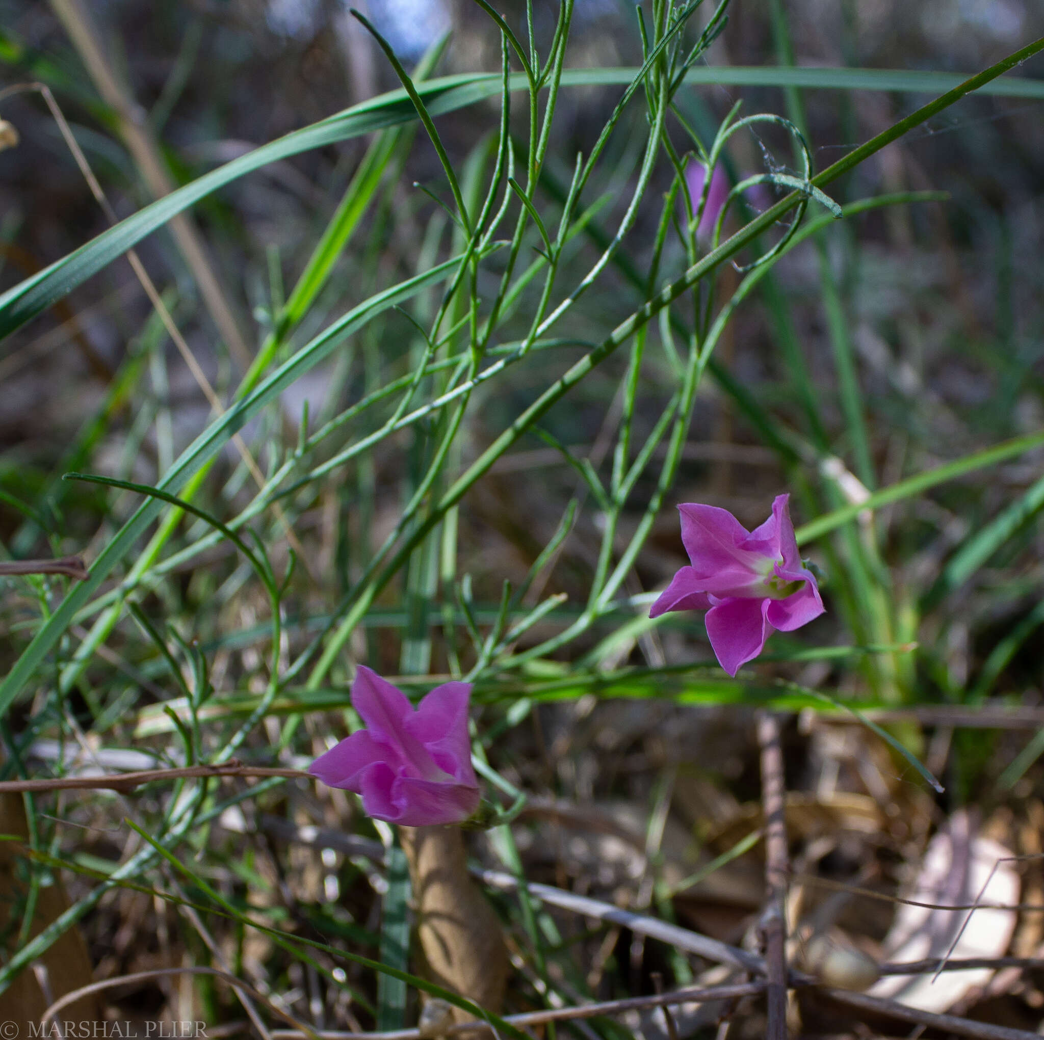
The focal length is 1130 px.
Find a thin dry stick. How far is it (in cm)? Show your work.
Position in the image: (541, 894)
Edge pixels: (261, 819), (762, 961)
Apparent span = √((762 - 261)² + (961 - 819)²) = 521 px
Real span ≈ 10.6 cm
Distance = focal length × real span / apparent span = 1130 × 10.6 / 521 = 23.0 cm
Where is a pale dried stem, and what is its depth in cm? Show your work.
Position in the image: (163, 974)
Edge pixels: (56, 1001), (313, 1034)
Apparent span = √((313 - 56)² + (1034 - 1001)²) = 259 px
Real span ≈ 4.7 cm
Distance = focal length × real span / apparent span = 1130 × 4.7 / 259 = 20.5 cm
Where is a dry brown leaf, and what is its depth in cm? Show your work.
Position in the image: (939, 928)
Edge pixels: (916, 1006), (983, 838)
Apparent span = √((983 - 916)² + (1006 - 838)²) = 181 px
Real span ≈ 4.4 cm
Distance = focal length × real span / apparent span = 1130 × 4.4 / 181 = 27.5 cm
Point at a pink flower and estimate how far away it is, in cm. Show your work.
Position in the image: (741, 580)
Edge pixels: (693, 503), (771, 634)
Apparent span = √((771 - 693)² + (634 - 503)²) = 152 px
Real span ≈ 2.5 cm
Distance = focal length × real span / apparent span = 1130 × 2.5 / 152 = 18.6 cm
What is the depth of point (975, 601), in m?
0.36
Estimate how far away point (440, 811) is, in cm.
18.7
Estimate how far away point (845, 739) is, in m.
0.32
